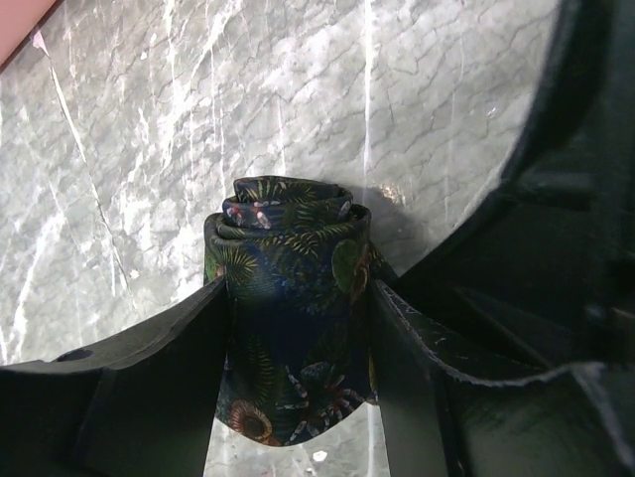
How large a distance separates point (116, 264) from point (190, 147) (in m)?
0.088

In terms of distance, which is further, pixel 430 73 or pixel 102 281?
pixel 102 281

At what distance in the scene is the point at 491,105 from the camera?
0.146 meters

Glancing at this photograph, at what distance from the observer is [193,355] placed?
4.02 inches

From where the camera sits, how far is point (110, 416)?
6.2 centimetres

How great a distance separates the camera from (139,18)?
8.18 inches

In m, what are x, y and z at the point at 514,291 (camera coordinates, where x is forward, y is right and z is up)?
(0.097, 0.050, -0.013)

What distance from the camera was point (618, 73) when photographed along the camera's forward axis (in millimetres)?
54

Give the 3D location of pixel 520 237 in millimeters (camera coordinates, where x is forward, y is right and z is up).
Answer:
(89, 47, 1)

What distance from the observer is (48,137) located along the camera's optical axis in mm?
245

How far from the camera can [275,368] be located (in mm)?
125

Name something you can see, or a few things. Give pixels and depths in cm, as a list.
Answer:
- marble tabletop (446, 99): 15.2 cm

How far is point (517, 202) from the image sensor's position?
0.275 feet

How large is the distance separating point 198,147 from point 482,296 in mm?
155

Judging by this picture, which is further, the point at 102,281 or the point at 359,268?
the point at 102,281

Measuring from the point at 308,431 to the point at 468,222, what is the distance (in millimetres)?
86

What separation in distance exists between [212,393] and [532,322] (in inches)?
3.66

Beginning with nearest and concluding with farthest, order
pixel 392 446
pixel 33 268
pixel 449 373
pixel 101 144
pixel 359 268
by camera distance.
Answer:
pixel 449 373, pixel 392 446, pixel 359 268, pixel 101 144, pixel 33 268
